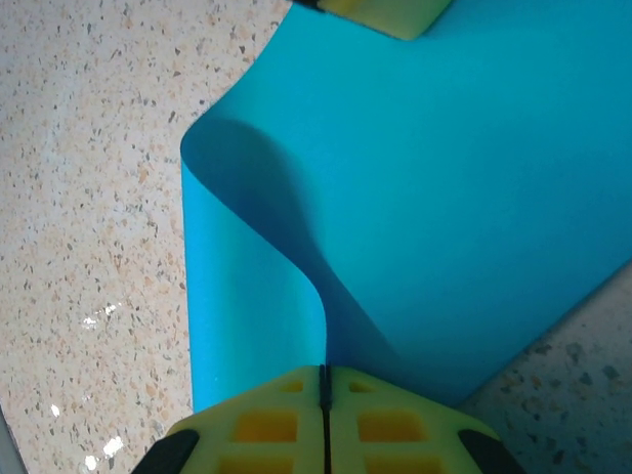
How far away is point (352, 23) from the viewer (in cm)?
9.3

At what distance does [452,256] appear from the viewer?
0.263 feet

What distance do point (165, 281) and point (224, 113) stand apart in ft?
0.198

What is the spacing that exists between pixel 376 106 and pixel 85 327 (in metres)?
0.149

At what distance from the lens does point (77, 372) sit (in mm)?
169

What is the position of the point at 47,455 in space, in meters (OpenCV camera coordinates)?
(-0.123, 0.100, 0.182)

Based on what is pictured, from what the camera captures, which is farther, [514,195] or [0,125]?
[0,125]

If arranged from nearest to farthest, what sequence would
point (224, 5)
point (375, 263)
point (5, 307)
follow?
point (375, 263)
point (224, 5)
point (5, 307)

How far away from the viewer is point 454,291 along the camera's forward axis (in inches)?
3.15

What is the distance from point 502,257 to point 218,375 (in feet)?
0.259

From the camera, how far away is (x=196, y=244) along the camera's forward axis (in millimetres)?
117

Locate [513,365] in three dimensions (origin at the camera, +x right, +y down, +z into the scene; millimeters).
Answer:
(38, 25, 77)

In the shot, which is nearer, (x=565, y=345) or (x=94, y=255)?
(x=565, y=345)

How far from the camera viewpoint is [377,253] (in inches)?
3.50

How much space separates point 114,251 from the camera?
155 mm

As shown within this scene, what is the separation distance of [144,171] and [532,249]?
12.7 cm

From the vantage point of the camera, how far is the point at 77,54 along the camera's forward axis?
17.4cm

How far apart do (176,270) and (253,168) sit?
4.9 centimetres

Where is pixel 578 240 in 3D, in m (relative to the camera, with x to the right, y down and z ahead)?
(0.046, 0.001, 0.069)

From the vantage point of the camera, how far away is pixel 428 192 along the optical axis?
0.083 m

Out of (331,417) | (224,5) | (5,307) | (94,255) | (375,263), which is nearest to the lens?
(331,417)

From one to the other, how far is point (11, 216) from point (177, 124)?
138mm

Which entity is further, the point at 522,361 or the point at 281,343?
the point at 281,343
